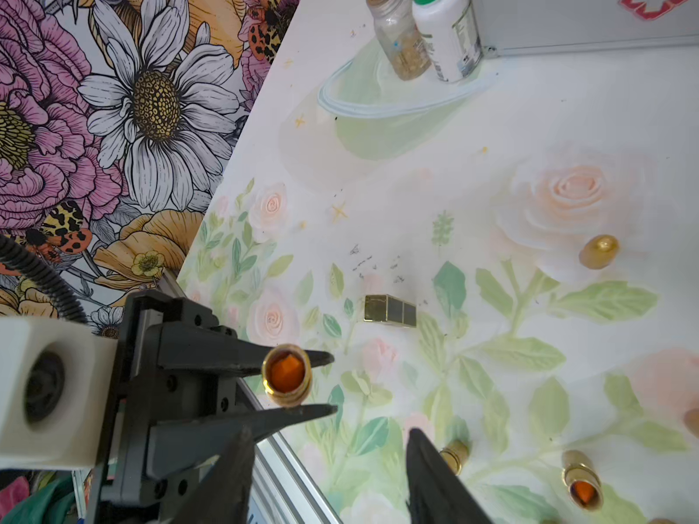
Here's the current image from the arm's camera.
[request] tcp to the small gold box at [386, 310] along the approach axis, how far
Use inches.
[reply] 6.0 in
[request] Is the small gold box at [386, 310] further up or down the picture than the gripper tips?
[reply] up
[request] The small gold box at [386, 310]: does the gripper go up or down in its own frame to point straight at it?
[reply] down
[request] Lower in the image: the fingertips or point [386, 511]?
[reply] point [386, 511]
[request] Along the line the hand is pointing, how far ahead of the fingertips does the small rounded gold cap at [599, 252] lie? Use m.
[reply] 0.137 m
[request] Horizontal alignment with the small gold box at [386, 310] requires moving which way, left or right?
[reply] right
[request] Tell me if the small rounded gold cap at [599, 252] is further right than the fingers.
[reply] yes
